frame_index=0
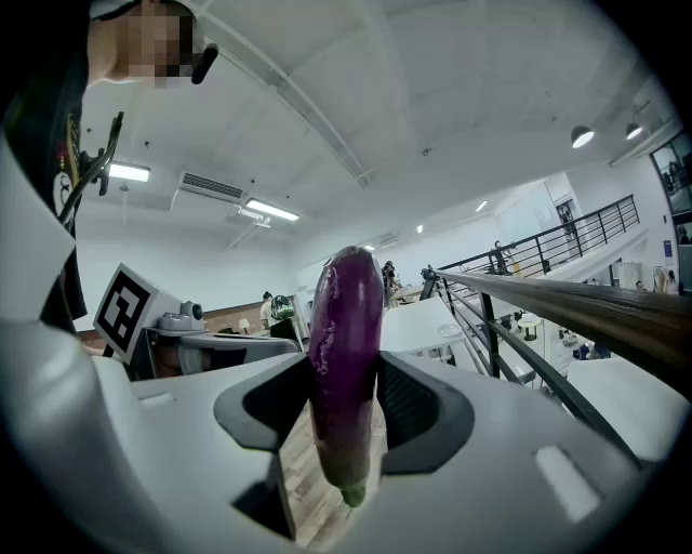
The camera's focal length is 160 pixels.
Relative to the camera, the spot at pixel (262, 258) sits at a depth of 4.10 m.
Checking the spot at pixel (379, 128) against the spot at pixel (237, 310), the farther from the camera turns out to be the spot at pixel (237, 310).
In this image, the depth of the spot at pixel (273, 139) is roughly 1.79 m.
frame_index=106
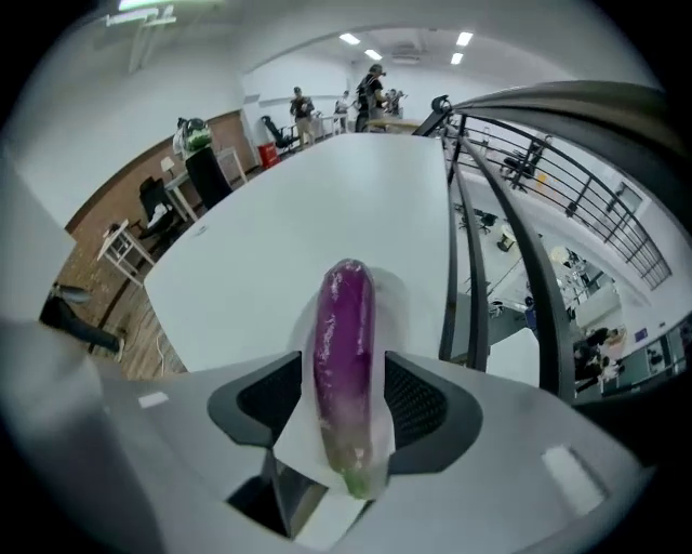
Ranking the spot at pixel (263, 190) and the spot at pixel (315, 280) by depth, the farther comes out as the spot at pixel (263, 190).
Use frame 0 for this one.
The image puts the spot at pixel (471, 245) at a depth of 6.47 m.
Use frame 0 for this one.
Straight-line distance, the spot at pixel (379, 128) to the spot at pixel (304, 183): 1.74 m.
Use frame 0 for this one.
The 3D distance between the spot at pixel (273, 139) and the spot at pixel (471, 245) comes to 8.35 m.
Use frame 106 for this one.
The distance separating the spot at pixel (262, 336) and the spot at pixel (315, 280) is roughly 0.08 m.
